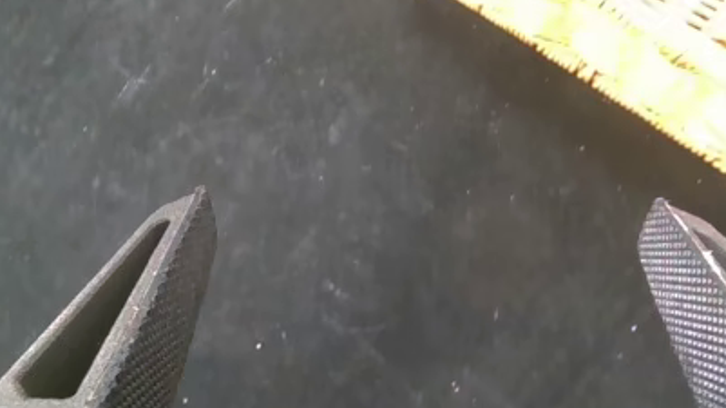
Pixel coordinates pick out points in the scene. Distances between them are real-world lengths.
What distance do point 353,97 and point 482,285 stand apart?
0.362ft

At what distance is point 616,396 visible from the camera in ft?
0.743

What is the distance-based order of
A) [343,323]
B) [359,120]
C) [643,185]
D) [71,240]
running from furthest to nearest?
[71,240]
[359,120]
[343,323]
[643,185]

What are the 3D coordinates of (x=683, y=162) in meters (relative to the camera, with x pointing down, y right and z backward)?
(-0.017, 0.133, -0.240)

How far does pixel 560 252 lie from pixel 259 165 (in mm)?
149

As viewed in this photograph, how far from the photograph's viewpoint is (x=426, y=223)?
0.870ft

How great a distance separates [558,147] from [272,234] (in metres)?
0.138

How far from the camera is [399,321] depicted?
0.846 ft

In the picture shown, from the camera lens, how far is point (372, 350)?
0.258 metres

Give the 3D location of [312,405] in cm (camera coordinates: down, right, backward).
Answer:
(9.1, -2.3, -26.1)

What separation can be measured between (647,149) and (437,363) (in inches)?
5.00

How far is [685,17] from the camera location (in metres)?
0.250

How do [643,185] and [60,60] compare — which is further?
[60,60]

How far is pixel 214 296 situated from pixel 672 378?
0.206m

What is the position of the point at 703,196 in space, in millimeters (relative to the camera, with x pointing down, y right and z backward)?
(-3, 139, -234)

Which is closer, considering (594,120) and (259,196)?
(594,120)

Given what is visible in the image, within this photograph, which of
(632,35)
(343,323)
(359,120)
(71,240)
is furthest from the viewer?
(71,240)

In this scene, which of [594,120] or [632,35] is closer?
[632,35]

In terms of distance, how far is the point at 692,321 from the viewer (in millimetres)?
100

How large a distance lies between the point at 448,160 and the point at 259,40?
0.121m

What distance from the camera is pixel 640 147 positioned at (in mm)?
246

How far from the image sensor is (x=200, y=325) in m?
0.286

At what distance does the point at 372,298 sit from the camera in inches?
10.40
